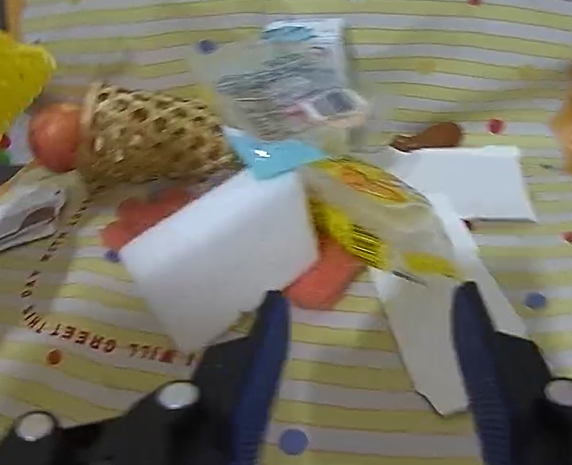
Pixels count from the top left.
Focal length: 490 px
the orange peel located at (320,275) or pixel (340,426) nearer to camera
pixel (340,426)

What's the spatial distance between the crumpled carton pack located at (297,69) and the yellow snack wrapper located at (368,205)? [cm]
11.5 cm

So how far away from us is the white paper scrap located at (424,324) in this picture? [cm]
27.9 cm

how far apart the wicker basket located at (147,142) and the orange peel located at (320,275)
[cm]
18.8 cm

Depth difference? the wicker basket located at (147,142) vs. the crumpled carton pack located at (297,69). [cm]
6.9 cm

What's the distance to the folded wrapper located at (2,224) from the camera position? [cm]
38.2 cm

